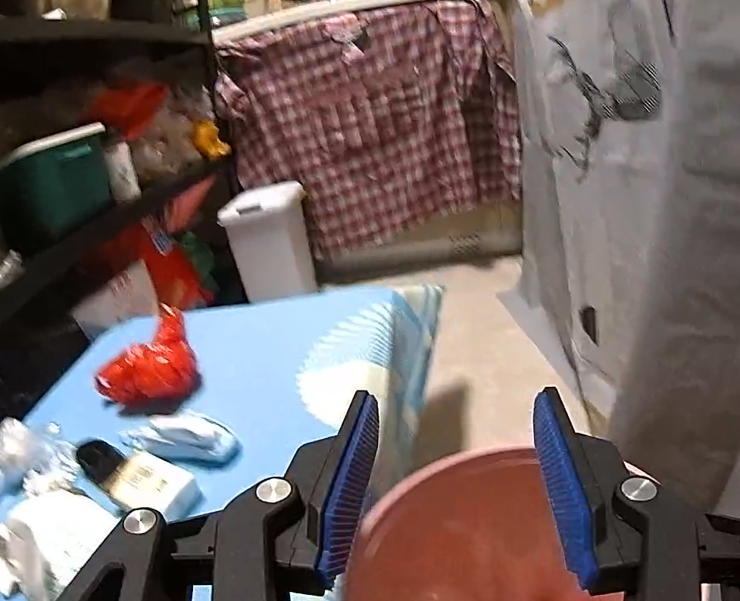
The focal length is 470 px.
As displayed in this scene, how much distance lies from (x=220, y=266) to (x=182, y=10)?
763mm

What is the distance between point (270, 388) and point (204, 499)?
147mm

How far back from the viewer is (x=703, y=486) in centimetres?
29.6

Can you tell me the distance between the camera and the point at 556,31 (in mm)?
437

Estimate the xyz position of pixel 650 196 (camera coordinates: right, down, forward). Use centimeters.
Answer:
(26.5, -10.1, 37.9)

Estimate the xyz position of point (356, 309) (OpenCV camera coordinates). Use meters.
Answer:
(-0.017, 0.012, 0.574)

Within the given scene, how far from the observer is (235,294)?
127.5 cm

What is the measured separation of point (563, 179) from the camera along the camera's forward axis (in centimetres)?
55.9

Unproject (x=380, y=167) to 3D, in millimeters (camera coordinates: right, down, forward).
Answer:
(23, -364, 1248)

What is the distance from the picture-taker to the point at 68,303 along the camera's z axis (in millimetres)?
740

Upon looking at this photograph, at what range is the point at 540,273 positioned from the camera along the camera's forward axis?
3.372ft

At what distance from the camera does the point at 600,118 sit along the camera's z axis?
419 millimetres

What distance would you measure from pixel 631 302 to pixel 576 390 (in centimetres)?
37.7

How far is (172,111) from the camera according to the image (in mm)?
1151

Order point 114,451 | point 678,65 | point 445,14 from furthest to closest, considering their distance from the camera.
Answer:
point 445,14 > point 114,451 > point 678,65

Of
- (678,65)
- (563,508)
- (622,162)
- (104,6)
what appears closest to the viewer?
(563,508)

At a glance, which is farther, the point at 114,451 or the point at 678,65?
the point at 114,451

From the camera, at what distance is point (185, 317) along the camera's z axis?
65.0 centimetres

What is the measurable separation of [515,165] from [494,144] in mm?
94

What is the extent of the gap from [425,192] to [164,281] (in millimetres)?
723

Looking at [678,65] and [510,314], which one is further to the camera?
[510,314]

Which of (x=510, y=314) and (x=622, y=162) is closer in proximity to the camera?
(x=622, y=162)

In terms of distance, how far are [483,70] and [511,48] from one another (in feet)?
0.32
